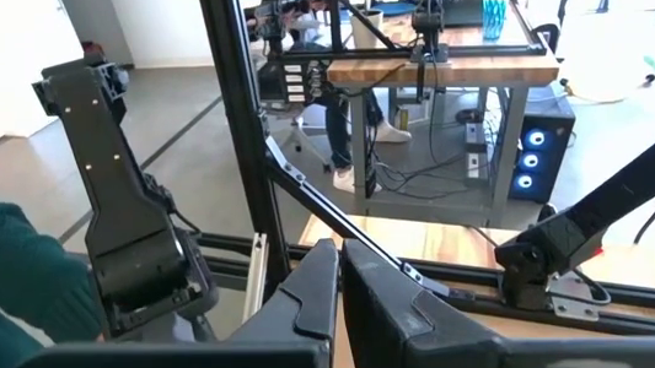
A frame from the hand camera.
**Compared to the surface at column 312, row 306, how much farther from the lens is the surface at column 600, row 214? I need it in cm. A rough figure will do. Just the number.**
35

**Tell me whether the surface at column 520, row 102 is closer to the camera than the surface at column 71, row 190. Write 1 for yes and 0 for no.**
1

**Of the surface at column 371, row 142 and the surface at column 235, row 176, which lies nearer to the camera?**
surface at column 371, row 142

**Need depth of the surface at column 644, row 125 from the camera. I need it in cm. A rough figure will do. Just the number.**
258

